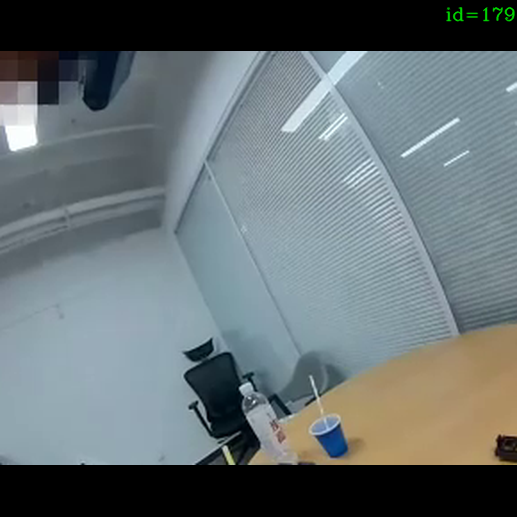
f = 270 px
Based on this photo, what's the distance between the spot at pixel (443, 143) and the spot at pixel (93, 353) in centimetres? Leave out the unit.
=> 302.8
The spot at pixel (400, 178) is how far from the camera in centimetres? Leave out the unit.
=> 99.2
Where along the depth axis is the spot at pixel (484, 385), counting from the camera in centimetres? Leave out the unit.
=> 41.7
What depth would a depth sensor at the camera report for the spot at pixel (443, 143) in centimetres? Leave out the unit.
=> 82.9
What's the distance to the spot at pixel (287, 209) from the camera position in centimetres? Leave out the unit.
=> 154.7
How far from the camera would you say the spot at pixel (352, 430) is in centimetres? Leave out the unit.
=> 53.5
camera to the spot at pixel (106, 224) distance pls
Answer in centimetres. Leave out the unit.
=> 294.5
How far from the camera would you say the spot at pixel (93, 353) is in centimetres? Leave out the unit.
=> 237.5
